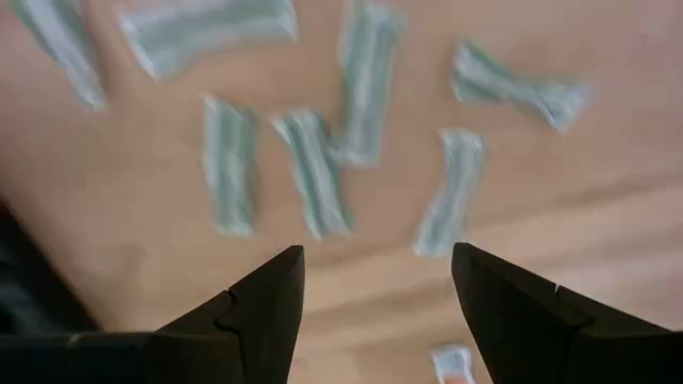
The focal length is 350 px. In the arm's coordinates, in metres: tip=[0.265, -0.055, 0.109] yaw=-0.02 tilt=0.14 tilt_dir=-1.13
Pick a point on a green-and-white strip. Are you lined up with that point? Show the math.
Green-and-white strip: at (300, 127)
Going straight down, the gripper lands at: (350, 142)
Gap right in the picture ≈ -0.029 m
Gap up in the picture ≈ 0.009 m
Picture right, in the arm's axes = (cos(yaw), sin(yaw)) = (cos(-0.02), sin(-0.02)) = (1.000, -0.020)
Picture up, in the arm's axes = (-sin(yaw), cos(yaw)) = (0.020, 1.000)
Move = gap right × picture right + gap up × picture up = -0.029 × (1.000, -0.020) + 0.009 × (0.020, 1.000) = (-0.029, 0.010) m
New position = tip + move = (0.265, -0.055) + (-0.029, 0.010) = (0.236, -0.045) m
Distance to move = √((-0.029)² + 0.010²) = 0.031 m
Lined up (within 0.02 m)? 0.031 ≥ 0.02, so no
